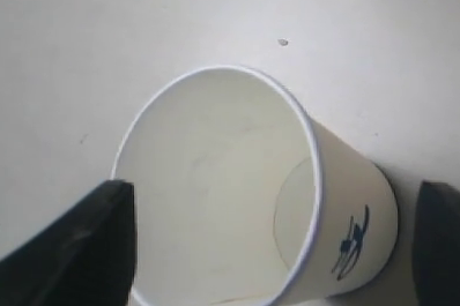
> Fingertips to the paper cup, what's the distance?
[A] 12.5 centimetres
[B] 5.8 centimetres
A
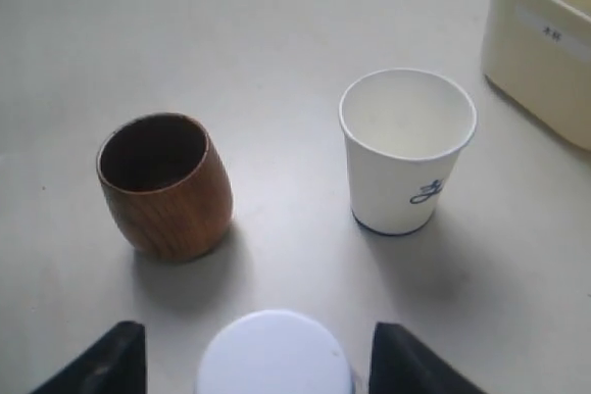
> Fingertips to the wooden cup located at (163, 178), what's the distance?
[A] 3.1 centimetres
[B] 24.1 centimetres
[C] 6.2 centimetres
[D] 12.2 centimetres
B
